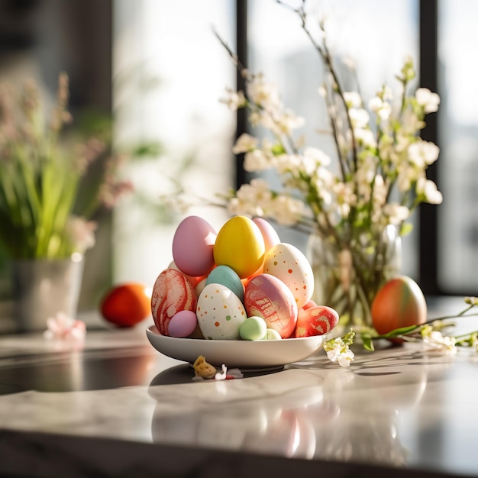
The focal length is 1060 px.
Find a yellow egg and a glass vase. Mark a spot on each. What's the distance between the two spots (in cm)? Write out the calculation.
Yellow egg: pixel (240, 246), depth ~ 101.2 cm
Glass vase: pixel (353, 272), depth ~ 121.9 cm
Difference in the image plane ~ 13.5 cm
Depth difference = 121.9 - 101.2 = 20.7 cm
Straight-line distance = sqrt(difference in the image plane**2 + depth difference**2) = sqrt(13.5**2 + 20.7**2) = 24.7 cm
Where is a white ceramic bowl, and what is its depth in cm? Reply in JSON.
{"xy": [236, 350], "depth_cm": 97.3}
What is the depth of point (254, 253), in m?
1.020
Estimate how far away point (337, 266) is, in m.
1.222
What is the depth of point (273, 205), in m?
1.233
